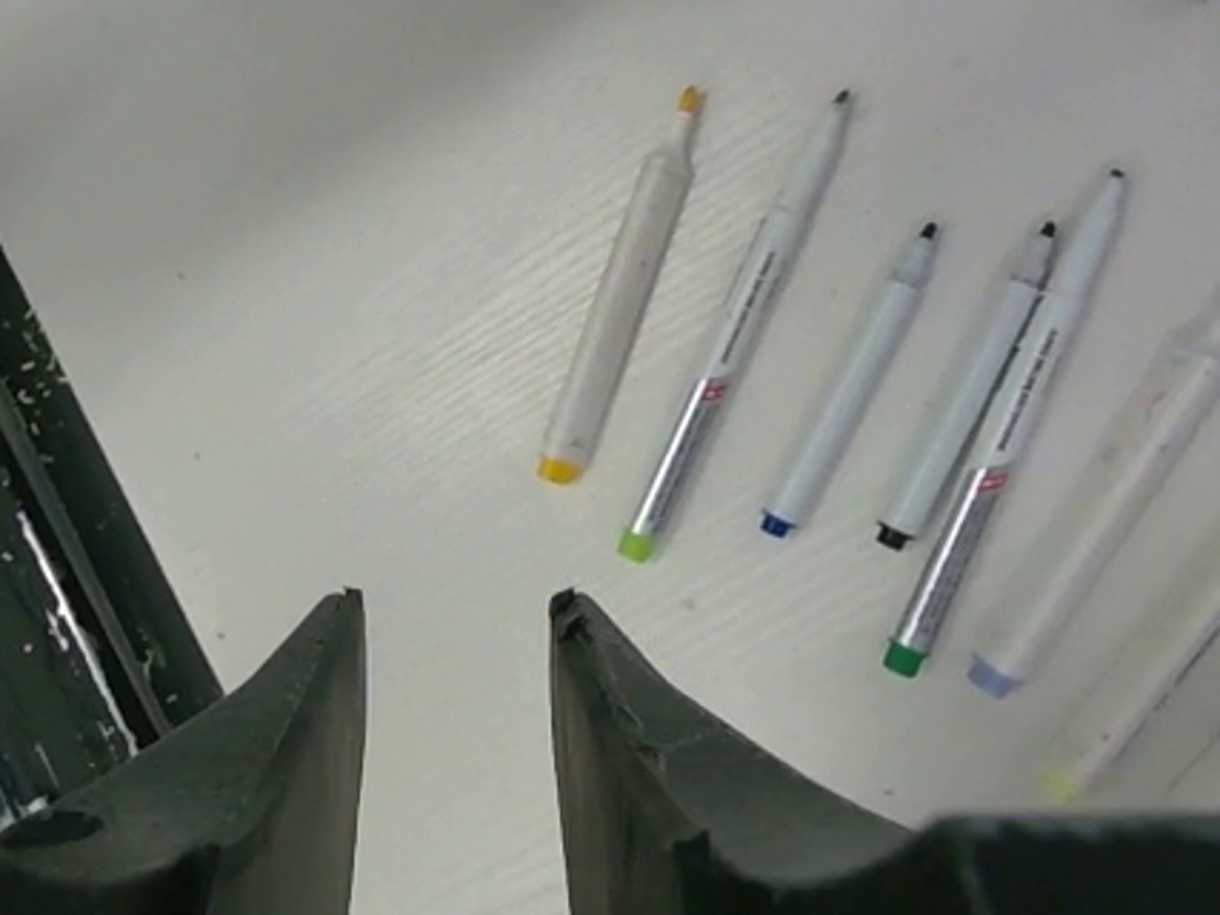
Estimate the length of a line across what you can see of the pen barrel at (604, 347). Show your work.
Real size ≈ 8.8 cm
Endpoints: (564, 462), (673, 154)
Size in pixels = √((673 - 564)² + (462 - 154)²) = 327 px
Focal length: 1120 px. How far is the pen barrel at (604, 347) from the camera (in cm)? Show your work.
Distance = focal length × real size / size in pixels = 1120 × 8.8 / 327 = 30.1 cm
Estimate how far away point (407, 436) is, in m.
0.337
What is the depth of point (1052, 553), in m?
0.270
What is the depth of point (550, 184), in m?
0.316
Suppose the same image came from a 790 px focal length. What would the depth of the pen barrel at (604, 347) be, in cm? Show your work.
Distance = focal length × real size / size in pixels = 790 × 8.8 / 327 = 21.3 cm
